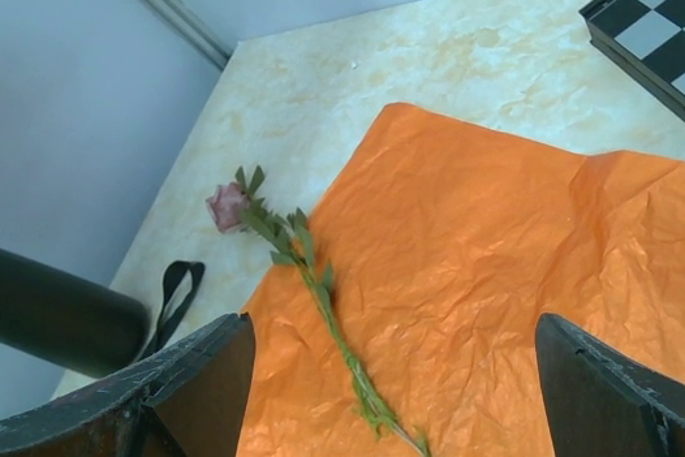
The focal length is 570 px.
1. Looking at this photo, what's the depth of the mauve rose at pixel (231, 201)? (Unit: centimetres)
About 62.5 centimetres.
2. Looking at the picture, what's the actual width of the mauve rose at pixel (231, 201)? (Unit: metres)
About 0.046 metres.
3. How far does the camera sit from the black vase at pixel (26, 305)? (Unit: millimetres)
About 549 millimetres.
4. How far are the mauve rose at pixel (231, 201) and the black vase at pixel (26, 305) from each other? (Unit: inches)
About 8.8 inches.
